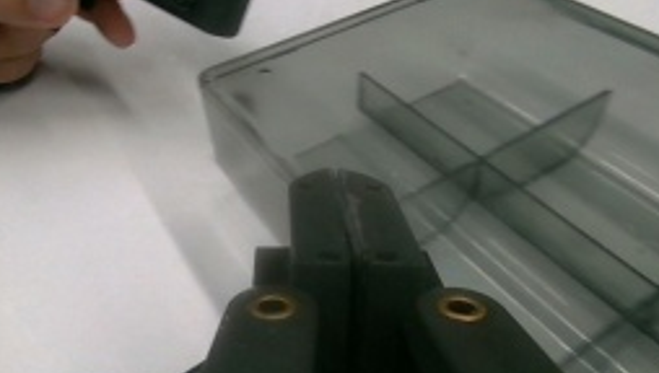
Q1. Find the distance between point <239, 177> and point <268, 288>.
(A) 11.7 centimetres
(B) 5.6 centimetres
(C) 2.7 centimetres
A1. A

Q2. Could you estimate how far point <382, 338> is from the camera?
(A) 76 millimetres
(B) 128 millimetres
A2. A

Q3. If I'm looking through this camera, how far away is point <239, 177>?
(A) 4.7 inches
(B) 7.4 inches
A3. B

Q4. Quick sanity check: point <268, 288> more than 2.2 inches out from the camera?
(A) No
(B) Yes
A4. B

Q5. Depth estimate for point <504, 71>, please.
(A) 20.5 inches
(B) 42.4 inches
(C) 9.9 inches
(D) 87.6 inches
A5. C

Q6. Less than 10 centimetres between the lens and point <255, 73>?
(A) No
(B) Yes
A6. A

